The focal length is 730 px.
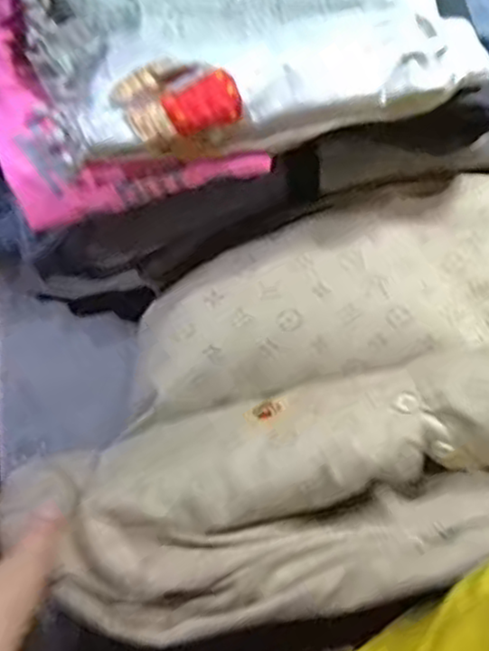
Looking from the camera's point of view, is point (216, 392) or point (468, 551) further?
point (216, 392)

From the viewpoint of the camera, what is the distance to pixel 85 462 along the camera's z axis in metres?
0.538

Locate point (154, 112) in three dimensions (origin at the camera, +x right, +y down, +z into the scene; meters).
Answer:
(-0.054, -0.134, 0.471)

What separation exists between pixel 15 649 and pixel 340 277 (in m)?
0.311

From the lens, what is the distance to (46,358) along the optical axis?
0.659 meters

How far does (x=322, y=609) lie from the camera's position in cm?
46.6

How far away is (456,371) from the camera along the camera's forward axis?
1.630 feet

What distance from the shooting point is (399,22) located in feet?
1.587

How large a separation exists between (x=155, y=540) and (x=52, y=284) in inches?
10.80

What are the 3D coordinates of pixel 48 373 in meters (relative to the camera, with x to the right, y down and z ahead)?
(-0.161, 0.041, 0.655)

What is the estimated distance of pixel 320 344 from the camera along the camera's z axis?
54.4cm

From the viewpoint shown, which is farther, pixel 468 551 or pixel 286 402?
pixel 286 402

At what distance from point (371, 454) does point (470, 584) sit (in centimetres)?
10.2

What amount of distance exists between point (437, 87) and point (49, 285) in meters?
0.377

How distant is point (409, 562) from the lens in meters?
0.464

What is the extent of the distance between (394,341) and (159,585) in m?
0.230

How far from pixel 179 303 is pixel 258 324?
67 mm

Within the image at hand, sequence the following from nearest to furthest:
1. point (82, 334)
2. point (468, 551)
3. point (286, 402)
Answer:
point (468, 551) → point (286, 402) → point (82, 334)

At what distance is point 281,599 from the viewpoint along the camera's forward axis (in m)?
0.474

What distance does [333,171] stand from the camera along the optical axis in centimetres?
54.6

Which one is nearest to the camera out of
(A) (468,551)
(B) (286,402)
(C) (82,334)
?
(A) (468,551)

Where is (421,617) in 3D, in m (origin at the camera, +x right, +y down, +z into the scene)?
(0.111, 0.181, 0.441)
